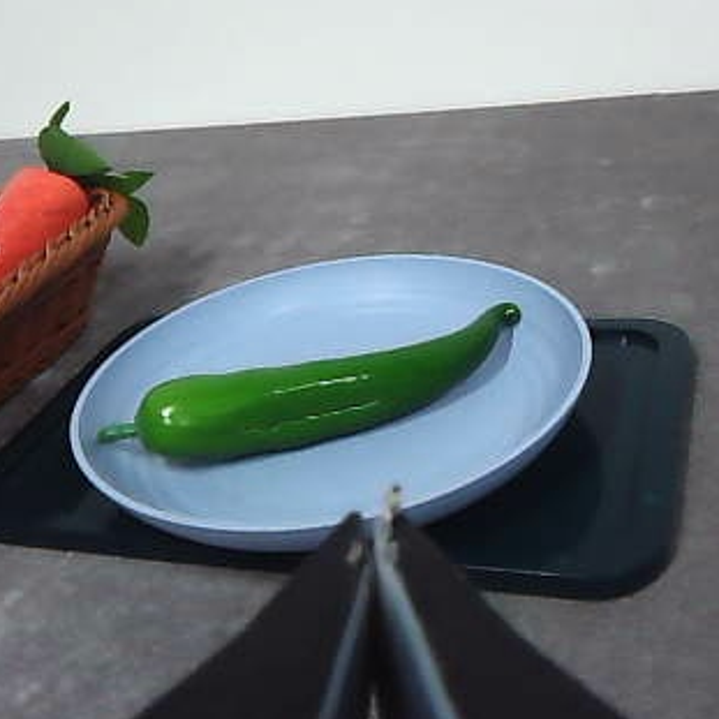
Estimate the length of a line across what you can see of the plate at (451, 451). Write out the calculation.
Real size ≈ 18.9 cm
Opposite edges: (76, 460), (587, 342)
Size in pixels = √((587 - 76)² + (460 - 342)²) = 524 px
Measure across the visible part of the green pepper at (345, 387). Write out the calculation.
Real size ≈ 14.9 cm
Opposite edges: (112, 441), (486, 355)
Size in pixels = √((486 - 112)² + (441 - 355)²) = 384 px
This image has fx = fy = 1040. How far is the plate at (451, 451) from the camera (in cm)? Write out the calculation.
Distance from the camera = focal length × real size / size in pixels = 1040 × 18.9 / 524 = 37.5 cm
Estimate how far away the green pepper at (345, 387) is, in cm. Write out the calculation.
Distance from the camera = focal length × real size / size in pixels = 1040 × 14.9 / 384 = 40.4 cm
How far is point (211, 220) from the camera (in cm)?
64.8
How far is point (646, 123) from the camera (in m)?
0.677
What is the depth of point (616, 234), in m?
0.536
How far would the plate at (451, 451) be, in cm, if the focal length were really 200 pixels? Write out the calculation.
Distance from the camera = focal length × real size / size in pixels = 200 × 18.9 / 524 = 7.2 cm
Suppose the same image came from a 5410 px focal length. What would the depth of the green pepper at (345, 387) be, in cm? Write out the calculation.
Distance from the camera = focal length × real size / size in pixels = 5410 × 14.9 / 384 = 209.9 cm
